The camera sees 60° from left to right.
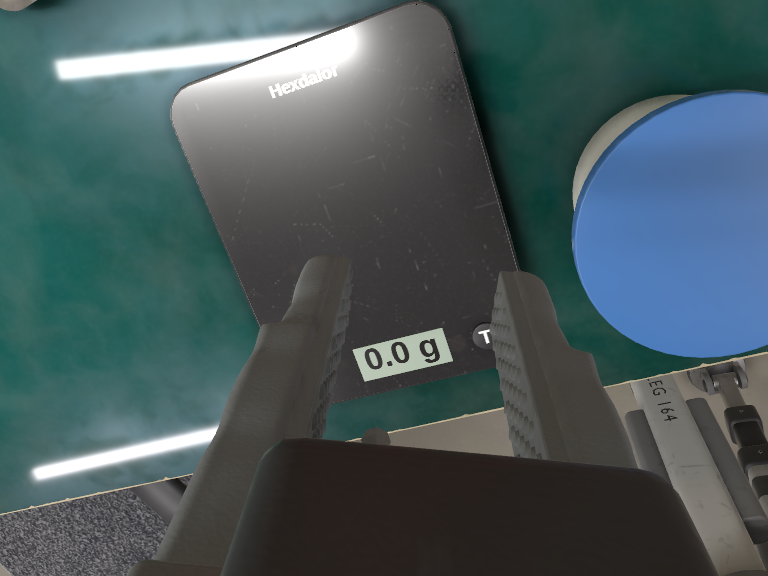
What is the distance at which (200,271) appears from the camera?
17.43 inches

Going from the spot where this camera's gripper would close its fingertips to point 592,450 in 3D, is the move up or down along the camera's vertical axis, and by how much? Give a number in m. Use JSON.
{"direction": "down", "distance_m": 0.023}

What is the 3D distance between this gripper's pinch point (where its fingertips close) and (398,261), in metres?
0.234

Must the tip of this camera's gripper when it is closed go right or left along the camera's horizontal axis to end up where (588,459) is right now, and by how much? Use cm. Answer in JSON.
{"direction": "right", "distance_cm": 2.1}

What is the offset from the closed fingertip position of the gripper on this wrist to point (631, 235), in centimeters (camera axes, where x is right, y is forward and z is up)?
(10.2, 13.3, 2.5)

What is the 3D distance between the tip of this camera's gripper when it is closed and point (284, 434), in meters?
0.075

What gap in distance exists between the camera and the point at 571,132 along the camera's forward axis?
0.378 meters

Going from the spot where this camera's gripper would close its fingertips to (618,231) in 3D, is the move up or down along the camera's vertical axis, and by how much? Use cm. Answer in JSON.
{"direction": "up", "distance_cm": 2.7}

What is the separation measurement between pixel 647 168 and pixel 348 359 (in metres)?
0.220

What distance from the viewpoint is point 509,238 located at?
15.26 inches

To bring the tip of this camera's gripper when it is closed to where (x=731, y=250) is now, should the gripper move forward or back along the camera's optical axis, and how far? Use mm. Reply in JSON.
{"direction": "forward", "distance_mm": 129}

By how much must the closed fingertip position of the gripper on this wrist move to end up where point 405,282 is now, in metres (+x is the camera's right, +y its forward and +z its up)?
(0.003, 0.238, 0.005)

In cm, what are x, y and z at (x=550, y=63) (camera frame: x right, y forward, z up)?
(9.1, 36.6, 12.3)

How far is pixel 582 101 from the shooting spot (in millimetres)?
371

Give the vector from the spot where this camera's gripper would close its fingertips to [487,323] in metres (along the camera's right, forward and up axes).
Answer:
(0.053, 0.238, -0.020)

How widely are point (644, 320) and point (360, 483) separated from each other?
0.297m

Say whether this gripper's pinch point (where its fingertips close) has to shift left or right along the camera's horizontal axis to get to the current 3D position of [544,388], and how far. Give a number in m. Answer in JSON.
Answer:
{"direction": "right", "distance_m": 0.019}

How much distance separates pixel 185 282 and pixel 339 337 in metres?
0.331

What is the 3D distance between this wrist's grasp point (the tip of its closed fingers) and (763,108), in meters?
0.196

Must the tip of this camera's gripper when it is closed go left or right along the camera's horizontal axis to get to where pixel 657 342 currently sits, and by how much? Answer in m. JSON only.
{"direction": "right", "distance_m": 0.121}
